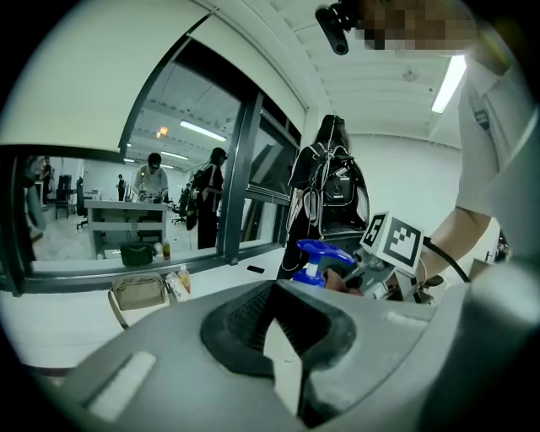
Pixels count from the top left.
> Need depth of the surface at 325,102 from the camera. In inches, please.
61.7 in.
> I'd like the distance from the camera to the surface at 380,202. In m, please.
1.899 m.
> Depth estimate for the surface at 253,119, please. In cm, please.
97.8 cm.
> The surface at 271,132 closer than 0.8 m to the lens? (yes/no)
No.
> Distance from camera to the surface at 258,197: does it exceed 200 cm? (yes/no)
No.
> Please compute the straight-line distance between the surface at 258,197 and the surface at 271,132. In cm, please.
76.3 cm.
